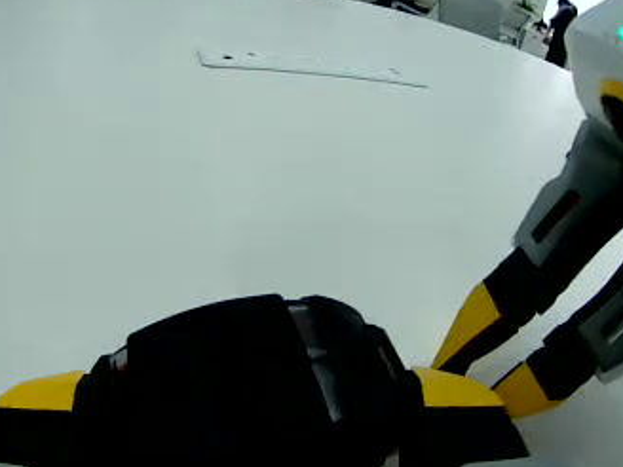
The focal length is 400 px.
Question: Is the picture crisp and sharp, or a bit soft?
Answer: A bit soft and blurry

Question: Please report the distance between the lens and the point at [245, 426]. Give it in centimetres. Round it. Spell it out.
Answer: seven centimetres

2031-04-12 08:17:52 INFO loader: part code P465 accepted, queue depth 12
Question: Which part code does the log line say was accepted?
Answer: The log line says part code P465 was accepted.

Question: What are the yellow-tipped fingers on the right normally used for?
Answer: Gripping and picking things up

Question: Compute the depth difference, pixel [521, 42] minus pixel [190, 145]. Give it in centimetres. Round it. Spell it out.
Answer: three hundred sixty-five centimetres

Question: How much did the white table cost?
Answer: Can't tell from the photo

